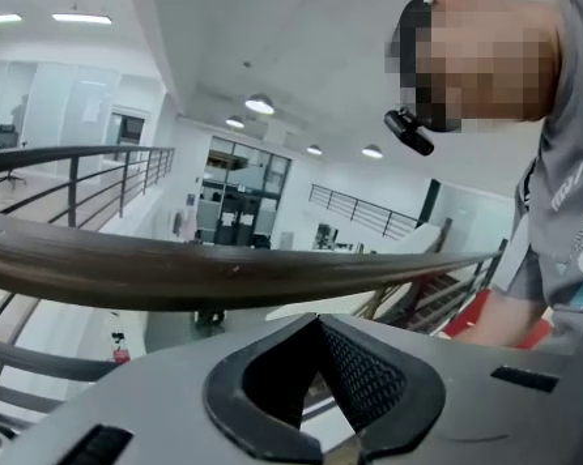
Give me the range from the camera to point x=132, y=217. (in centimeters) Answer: 235.5 centimeters.
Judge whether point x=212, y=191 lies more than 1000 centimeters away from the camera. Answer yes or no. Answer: No.
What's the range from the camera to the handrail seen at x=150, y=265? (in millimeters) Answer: 220 millimeters.
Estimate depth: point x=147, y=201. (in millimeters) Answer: 3101 millimeters.
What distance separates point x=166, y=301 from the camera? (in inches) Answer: 8.9 inches.
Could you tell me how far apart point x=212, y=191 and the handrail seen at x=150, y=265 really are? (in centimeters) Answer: 867.8 centimeters.
